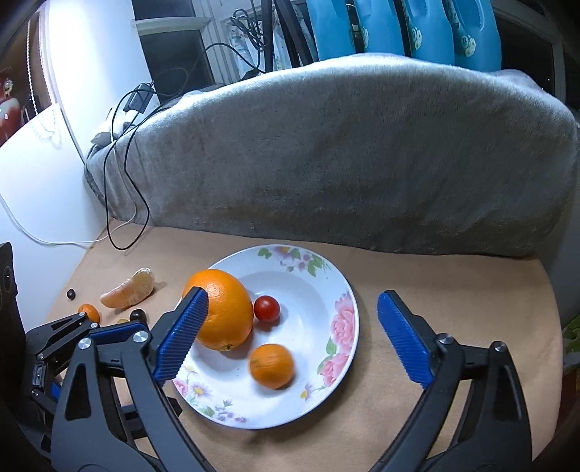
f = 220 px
Which is the far one, the spot at (334, 218) or the spot at (185, 220)? Tell me briefly.
I'd go with the spot at (185, 220).
How far from the camera would you say the spot at (171, 143) is in inches? Tell me briefly.
Depth: 9 inches.
does the spot at (427, 249) sit closer to the lens than the spot at (392, 186) does
no
depth from camera for the spot at (327, 294)
Give it in inches. Tell me briefly.
About 7 inches.
